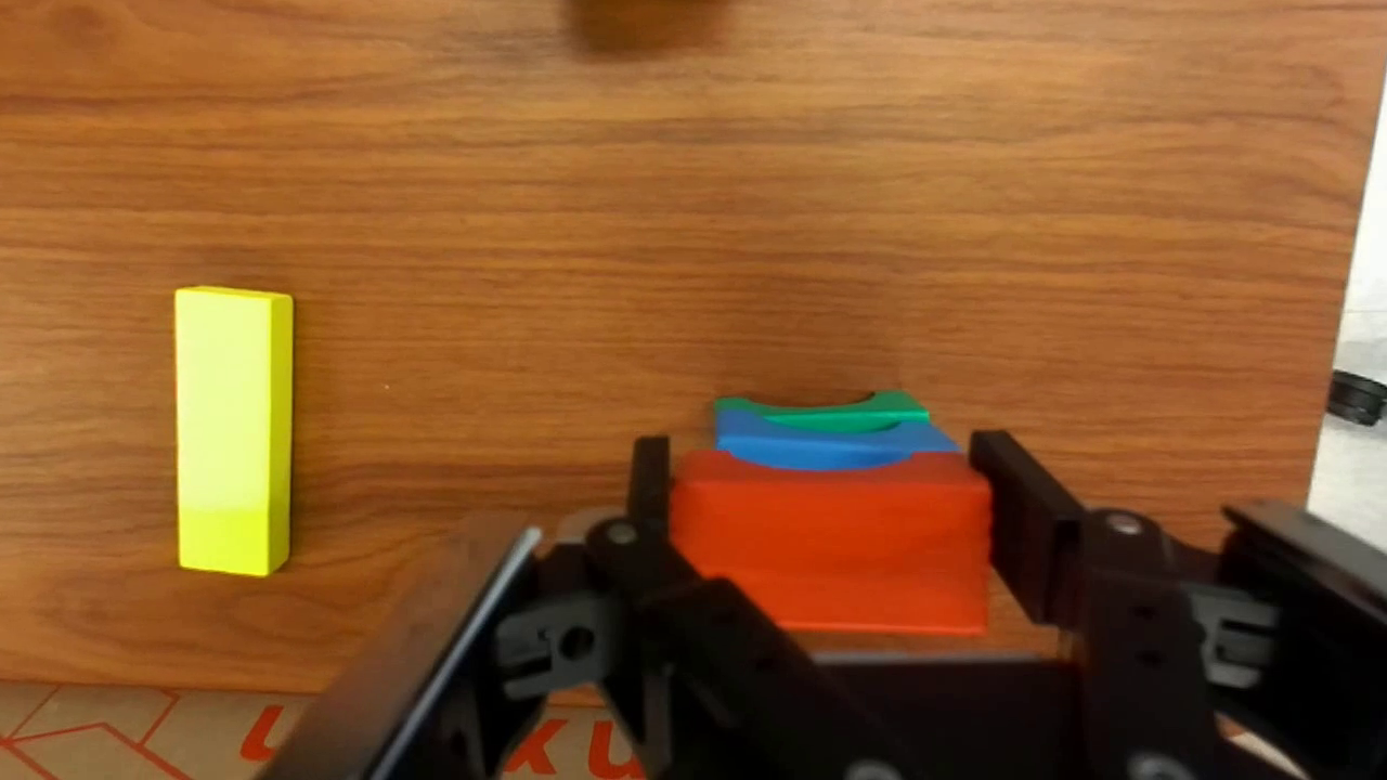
**Question:** Suppose a person claims the orange block at (850,548) is farther from the lens than the yellow bar. Is that person right or wrong?
A. right
B. wrong
**Answer:** B.

**Question:** If the box drawn around the yellow bar is expanded until it covers the orange block at (850,548) too, which vertical edge of the box stays where it was, the left or right one?
A. right
B. left
**Answer:** B.

**Question:** Starting at the orange block at (850,548) in the picture, which direction, left or right, leads horizontally to the yellow bar?
A. right
B. left
**Answer:** B.

**Question:** Scanning this photo from top to bottom, which do you reach first, the orange block at (850,548) or the yellow bar?
A. the yellow bar
B. the orange block
**Answer:** A.

**Question:** If this image were a map with north pointing up, which of the orange block at (850,548) or the yellow bar would lie further north?
A. the orange block
B. the yellow bar
**Answer:** B.

**Question:** If the lens is focused on the orange block at (850,548), should I tell the photographer to turn the focus farther or nearer to sharpen the yellow bar?
A. farther
B. nearer
**Answer:** A.

